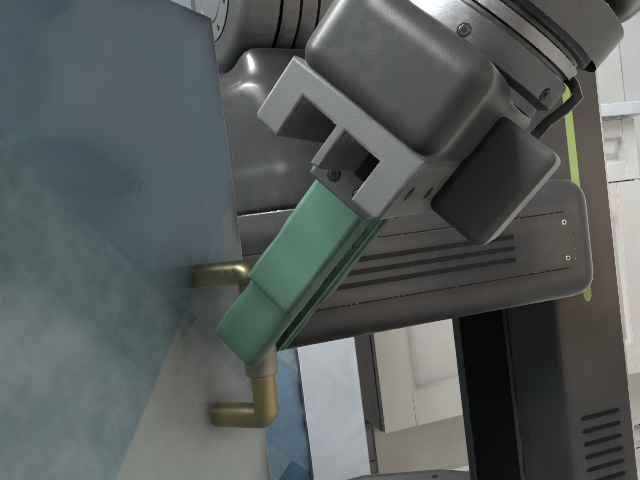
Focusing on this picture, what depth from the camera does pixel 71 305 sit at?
18.5 centimetres

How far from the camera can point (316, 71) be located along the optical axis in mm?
159

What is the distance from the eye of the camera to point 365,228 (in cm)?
21.9

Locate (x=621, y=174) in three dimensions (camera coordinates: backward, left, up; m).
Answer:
(-1.378, -0.697, 0.151)

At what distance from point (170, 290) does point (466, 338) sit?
1.391 ft

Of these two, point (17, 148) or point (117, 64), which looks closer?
point (17, 148)

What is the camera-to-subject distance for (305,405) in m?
0.951

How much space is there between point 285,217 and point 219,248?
0.406ft

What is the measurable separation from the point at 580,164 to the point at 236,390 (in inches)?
14.60

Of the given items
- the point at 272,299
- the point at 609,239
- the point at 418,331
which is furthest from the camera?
the point at 418,331

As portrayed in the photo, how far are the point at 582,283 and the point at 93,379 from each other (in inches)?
14.41

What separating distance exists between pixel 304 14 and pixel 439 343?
0.913 metres

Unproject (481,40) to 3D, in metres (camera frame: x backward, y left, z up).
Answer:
(-0.163, -0.044, 0.055)

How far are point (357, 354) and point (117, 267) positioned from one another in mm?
1138

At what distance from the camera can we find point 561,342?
1.619 feet

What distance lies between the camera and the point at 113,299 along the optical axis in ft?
0.660

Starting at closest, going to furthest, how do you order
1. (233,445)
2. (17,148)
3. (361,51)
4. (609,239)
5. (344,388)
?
(361,51)
(17,148)
(233,445)
(609,239)
(344,388)

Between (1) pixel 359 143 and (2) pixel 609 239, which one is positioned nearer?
(1) pixel 359 143

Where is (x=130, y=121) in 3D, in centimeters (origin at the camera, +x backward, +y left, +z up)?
(-21.7, 6.9, 4.3)

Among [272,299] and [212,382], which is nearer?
[272,299]

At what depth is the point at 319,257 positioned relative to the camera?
0.200m

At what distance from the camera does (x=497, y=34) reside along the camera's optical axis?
0.162 meters

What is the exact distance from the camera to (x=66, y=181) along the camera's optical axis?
0.188 m
